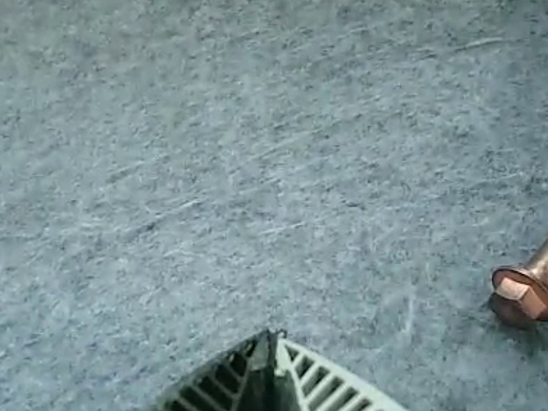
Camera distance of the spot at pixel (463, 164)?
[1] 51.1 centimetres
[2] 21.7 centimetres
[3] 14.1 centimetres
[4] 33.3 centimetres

[2]

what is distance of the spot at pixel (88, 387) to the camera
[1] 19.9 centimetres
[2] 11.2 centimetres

[1]

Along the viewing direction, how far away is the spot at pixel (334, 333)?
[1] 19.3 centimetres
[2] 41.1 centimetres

[1]

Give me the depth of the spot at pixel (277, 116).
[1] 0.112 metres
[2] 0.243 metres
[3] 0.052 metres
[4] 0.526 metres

[2]

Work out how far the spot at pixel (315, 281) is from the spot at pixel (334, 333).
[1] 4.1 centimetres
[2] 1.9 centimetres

[2]

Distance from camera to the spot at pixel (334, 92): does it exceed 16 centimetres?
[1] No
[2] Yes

[2]

